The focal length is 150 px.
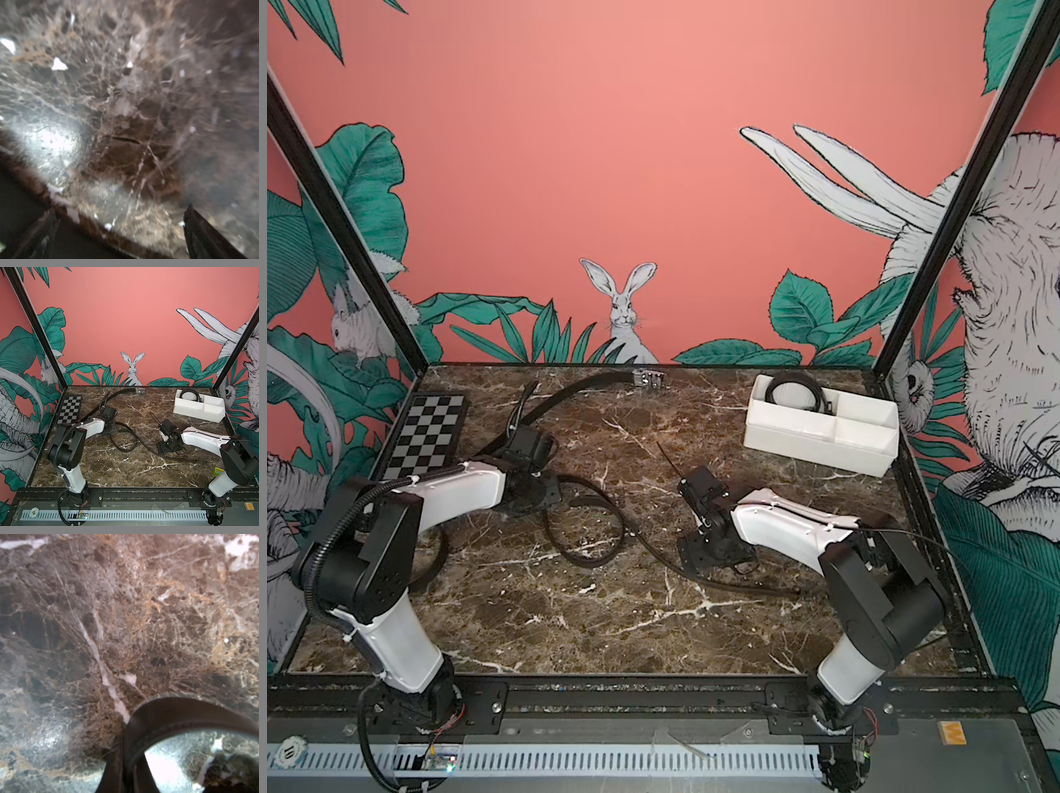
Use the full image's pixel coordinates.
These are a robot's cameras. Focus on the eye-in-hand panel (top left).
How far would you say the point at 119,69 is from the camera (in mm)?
78

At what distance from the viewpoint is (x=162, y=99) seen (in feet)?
0.273

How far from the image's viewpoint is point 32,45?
0.074 metres

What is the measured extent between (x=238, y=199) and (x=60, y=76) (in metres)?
0.135

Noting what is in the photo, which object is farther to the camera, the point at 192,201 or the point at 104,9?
the point at 192,201

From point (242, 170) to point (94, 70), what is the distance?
106mm

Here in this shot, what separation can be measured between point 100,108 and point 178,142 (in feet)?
0.167

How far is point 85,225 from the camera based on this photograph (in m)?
0.111

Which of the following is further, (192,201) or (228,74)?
(192,201)

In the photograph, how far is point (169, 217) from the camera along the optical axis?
0.108 meters

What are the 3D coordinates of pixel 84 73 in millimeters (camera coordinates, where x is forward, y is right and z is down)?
(79, -25, -29)

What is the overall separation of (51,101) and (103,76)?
33 millimetres

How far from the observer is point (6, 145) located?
0.090 metres

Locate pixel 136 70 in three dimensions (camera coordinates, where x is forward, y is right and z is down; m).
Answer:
(0.079, 0.004, -0.029)

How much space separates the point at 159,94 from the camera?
8.3cm

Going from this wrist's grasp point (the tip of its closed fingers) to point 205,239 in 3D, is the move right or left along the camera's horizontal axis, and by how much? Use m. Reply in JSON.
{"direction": "right", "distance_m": 0.044}

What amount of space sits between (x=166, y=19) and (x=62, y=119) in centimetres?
7.5

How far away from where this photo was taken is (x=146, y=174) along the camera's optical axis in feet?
0.320

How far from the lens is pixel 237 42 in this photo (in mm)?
76

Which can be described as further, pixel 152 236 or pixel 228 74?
pixel 152 236

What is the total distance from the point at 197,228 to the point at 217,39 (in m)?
0.091

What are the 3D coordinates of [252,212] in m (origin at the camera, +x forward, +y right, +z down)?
(0.106, 0.085, 0.054)

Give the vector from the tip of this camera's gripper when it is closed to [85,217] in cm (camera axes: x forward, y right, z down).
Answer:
(1.4, -2.7, 1.0)

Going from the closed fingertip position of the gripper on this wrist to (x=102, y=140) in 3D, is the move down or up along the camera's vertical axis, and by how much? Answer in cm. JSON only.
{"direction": "up", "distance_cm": 4.6}

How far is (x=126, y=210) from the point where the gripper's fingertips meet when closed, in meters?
0.013
